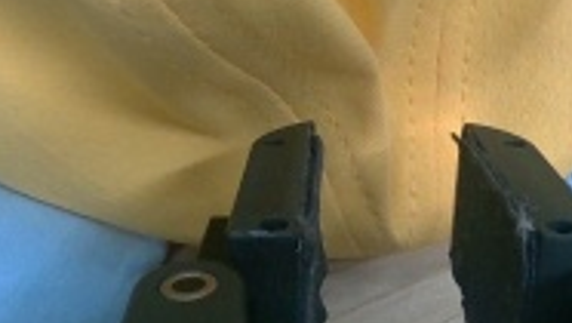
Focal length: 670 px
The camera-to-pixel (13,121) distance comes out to 3.8 inches.
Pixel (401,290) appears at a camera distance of 5.4 inches.
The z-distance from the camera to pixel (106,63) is 3.8 inches.
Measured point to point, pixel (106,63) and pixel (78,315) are 1.6 inches apart.
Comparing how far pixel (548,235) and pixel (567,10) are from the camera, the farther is pixel (567,10).
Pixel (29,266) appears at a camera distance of 4.4 inches.
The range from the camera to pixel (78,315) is 4.2 inches.
